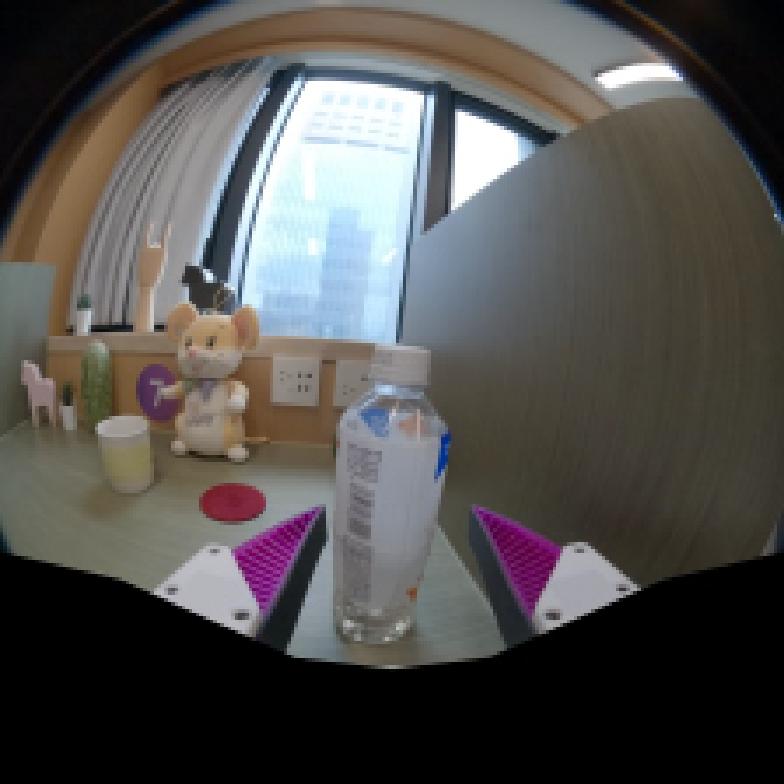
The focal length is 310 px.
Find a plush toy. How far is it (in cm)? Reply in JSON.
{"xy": [215, 344], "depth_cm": 41.7}
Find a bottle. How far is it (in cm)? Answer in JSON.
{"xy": [393, 446], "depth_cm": 14.3}
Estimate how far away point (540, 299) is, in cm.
19.6
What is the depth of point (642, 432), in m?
0.112
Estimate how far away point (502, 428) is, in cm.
24.5
